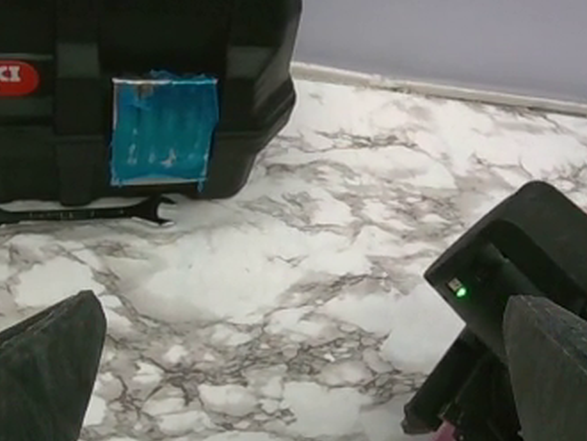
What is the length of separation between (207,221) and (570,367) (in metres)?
0.471

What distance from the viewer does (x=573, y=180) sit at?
70.9 cm

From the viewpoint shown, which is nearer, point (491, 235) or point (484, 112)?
point (491, 235)

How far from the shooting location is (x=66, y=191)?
1.670 ft

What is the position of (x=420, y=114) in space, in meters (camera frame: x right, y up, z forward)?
(0.132, 0.109, 0.713)

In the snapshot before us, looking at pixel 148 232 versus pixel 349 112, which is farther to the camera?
pixel 349 112

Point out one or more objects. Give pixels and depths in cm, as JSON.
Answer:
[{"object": "small dark spanner", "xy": [66, 214], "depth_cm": 53.3}]

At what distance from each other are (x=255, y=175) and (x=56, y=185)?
16.8cm

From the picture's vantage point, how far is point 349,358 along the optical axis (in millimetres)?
518

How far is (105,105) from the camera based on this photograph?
1.435 feet

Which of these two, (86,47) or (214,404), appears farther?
(214,404)

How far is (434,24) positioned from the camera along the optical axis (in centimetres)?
69.1

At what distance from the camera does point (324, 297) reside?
0.546 metres

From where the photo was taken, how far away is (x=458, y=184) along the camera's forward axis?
2.173 feet

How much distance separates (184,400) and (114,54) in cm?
22.7

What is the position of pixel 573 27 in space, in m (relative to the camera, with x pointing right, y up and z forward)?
(0.294, 0.202, 0.713)

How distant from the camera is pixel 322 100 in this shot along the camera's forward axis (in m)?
0.687

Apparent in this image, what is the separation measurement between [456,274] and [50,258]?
0.325 meters
